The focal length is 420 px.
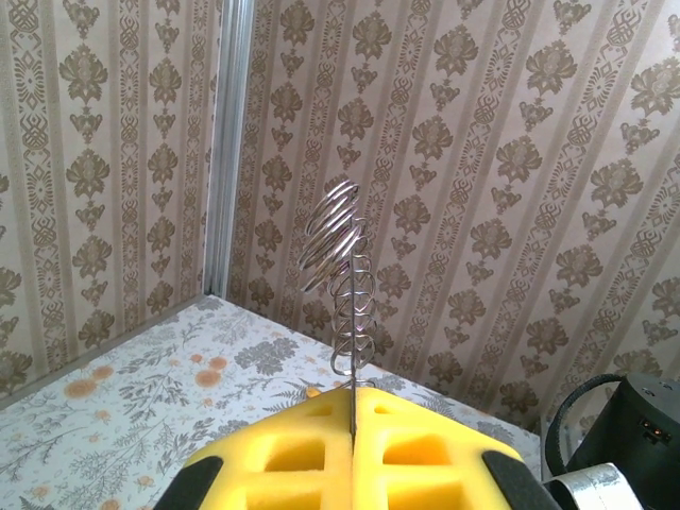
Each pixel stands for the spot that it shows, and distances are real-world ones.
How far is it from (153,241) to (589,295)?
76.0cm

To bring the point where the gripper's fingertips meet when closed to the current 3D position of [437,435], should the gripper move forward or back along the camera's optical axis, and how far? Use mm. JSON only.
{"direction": "back", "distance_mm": 23}

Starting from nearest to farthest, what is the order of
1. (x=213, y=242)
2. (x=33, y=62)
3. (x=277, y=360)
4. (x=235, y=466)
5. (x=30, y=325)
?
(x=235, y=466)
(x=33, y=62)
(x=30, y=325)
(x=277, y=360)
(x=213, y=242)

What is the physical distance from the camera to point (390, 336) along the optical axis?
82.9cm

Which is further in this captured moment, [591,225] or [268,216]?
[268,216]

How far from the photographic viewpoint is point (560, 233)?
2.147 ft

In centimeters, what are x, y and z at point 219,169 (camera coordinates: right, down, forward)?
(-25.5, -17.7, 84.7)

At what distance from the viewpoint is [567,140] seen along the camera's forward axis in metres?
0.615

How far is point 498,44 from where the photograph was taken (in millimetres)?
614

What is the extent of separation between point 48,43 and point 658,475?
695mm

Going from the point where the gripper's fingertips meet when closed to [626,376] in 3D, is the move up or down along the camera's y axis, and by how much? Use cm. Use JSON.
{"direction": "down", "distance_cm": 3.3}

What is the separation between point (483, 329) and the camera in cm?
74.8

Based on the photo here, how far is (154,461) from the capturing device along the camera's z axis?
1.730 feet

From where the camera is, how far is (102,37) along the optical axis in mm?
556

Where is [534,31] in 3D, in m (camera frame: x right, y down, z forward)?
(0.277, -0.324, 0.592)

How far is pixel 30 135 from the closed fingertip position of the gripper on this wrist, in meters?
0.605

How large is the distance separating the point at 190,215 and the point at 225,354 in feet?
0.959

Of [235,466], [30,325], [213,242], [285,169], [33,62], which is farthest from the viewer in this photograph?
[213,242]

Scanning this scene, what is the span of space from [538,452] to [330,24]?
0.790 metres

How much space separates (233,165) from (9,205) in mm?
402

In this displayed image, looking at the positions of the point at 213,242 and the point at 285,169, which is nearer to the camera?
the point at 285,169

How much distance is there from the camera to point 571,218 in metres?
0.642

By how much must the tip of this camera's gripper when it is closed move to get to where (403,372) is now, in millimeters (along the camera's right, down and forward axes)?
(119, 203, 747)

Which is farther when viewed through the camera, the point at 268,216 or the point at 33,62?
the point at 268,216

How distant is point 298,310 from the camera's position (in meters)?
0.906

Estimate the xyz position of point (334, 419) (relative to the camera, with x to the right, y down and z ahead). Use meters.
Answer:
(-0.002, 0.030, 0.076)

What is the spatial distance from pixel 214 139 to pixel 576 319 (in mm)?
741
